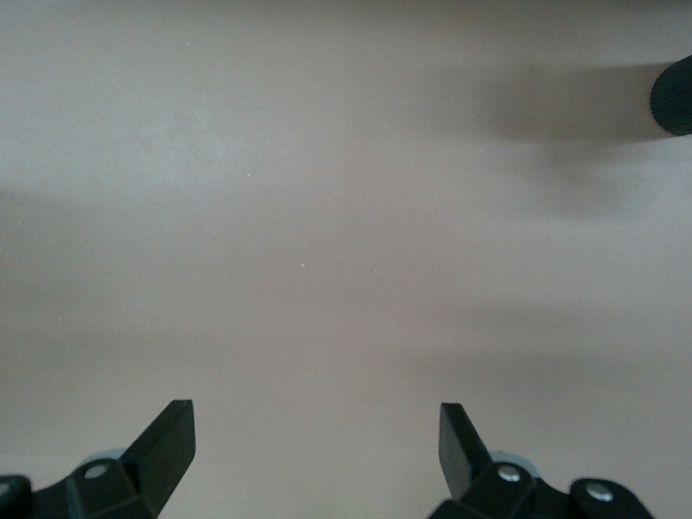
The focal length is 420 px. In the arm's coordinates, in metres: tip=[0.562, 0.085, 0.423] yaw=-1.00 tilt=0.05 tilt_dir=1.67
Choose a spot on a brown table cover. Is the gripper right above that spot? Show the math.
Brown table cover: at (323, 215)
Going straight down, the gripper lands at: (350, 274)
Offset right in the image ≈ -0.035 m
Offset up in the image ≈ 0.082 m
Image right, in the arm's axes = (cos(yaw), sin(yaw)) = (cos(-1.00), sin(-1.00)) = (0.540, -0.841)
Image up, in the arm's axes = (-sin(yaw), cos(yaw)) = (0.841, 0.540)
Move = offset right × image right + offset up × image up = -0.035 × (0.540, -0.841) + 0.082 × (0.841, 0.540) = (0.050, 0.074) m
New position = tip + move = (0.562, 0.085) + (0.050, 0.074) = (0.612, 0.159) m
Distance to move = √(0.050² + 0.074²) = 0.089 m
Lined up (within 0.02 m)? 0.089 ≥ 0.02, so no
